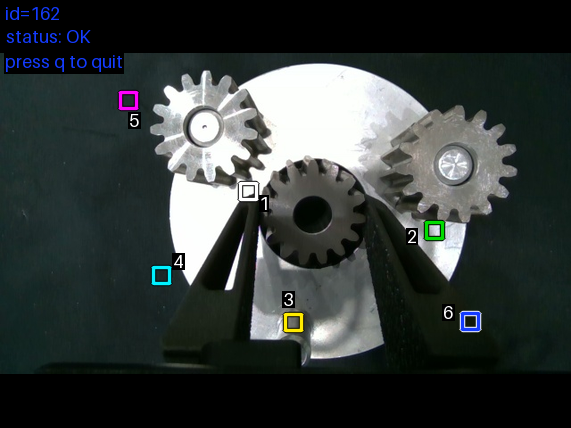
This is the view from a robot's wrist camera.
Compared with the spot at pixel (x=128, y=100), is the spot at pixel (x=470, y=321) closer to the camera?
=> yes
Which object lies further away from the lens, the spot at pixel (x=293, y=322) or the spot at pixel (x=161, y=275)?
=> spot at pixel (x=161, y=275)
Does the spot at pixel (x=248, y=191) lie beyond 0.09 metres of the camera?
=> yes
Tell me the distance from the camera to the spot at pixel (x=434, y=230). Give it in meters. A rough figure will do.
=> 0.13
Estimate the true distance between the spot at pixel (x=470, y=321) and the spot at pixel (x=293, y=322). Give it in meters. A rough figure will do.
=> 0.07
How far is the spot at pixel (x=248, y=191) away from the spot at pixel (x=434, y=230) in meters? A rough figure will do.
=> 0.09
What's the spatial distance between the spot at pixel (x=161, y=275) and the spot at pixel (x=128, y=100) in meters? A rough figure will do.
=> 0.09
